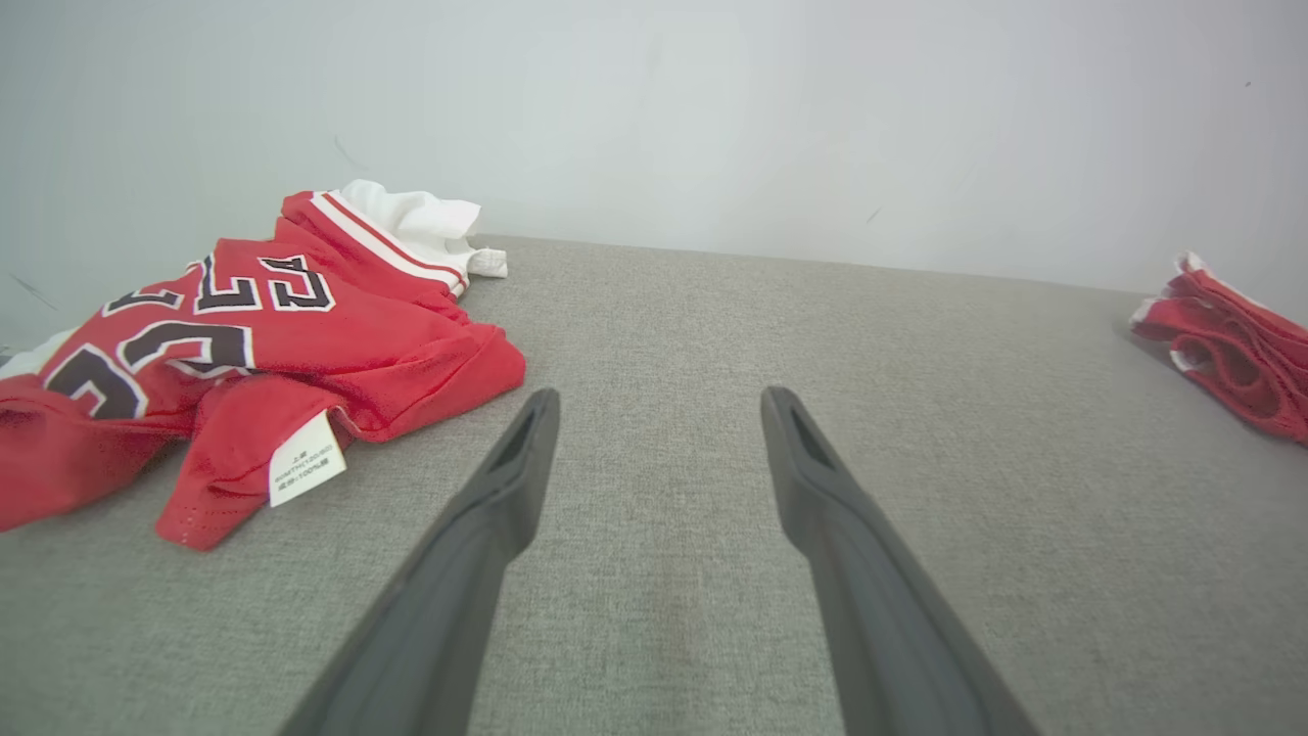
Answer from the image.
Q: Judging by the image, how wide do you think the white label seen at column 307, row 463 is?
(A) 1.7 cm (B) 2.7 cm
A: B
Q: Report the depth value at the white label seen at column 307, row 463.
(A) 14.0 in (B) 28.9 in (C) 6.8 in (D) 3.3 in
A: C
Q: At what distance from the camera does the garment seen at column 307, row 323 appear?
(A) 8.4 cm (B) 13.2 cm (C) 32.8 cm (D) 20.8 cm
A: D
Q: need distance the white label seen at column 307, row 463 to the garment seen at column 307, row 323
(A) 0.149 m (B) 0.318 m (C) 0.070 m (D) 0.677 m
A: C
